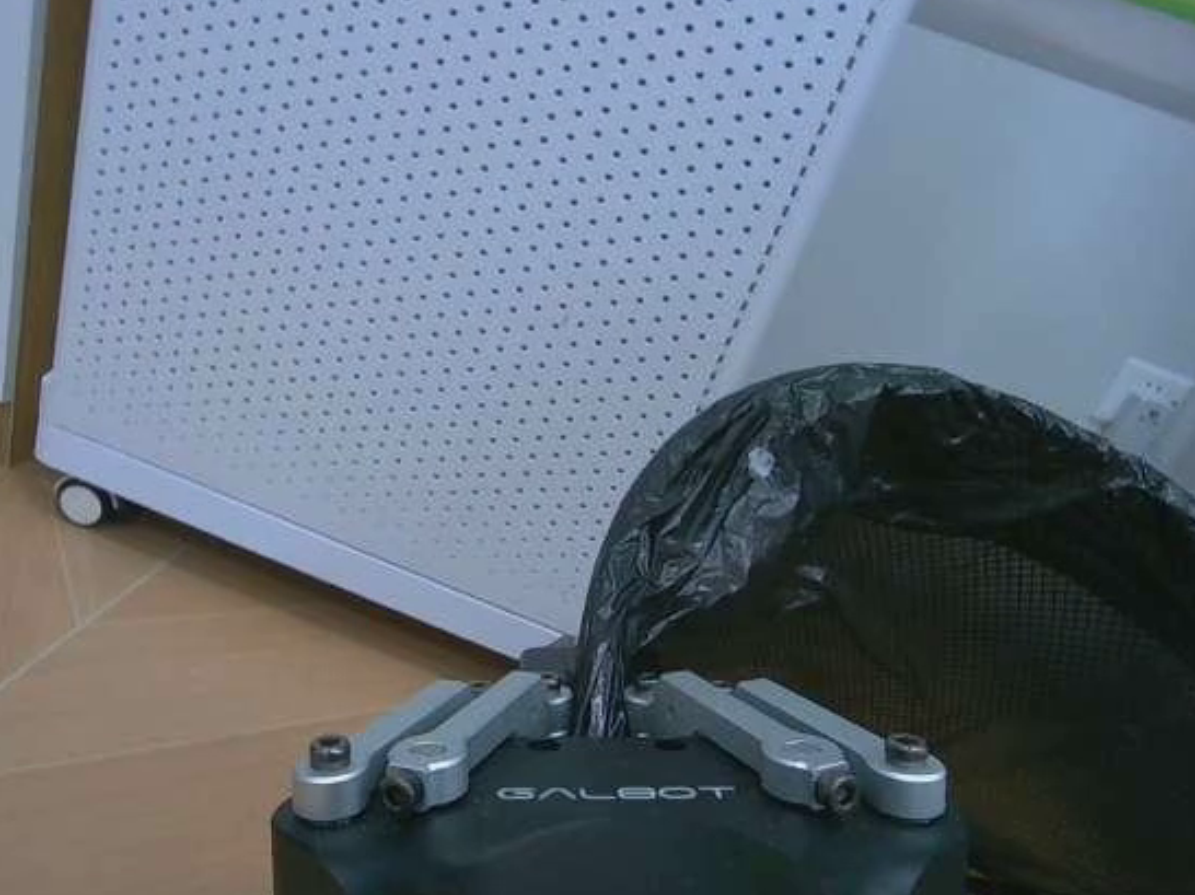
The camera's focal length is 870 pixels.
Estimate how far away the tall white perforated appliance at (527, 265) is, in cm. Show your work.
True size ~ 55.3 cm
Edge pixels: (72, 209), (776, 296)
Apparent size = sqrt((776 - 72)**2 + (296 - 209)**2) = 709 px
Depth = focal length * true size / apparent size = 870 * 55.3 / 709 = 67.9 cm
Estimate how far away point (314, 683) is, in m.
0.724
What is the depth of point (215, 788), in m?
0.598
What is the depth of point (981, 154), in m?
1.006
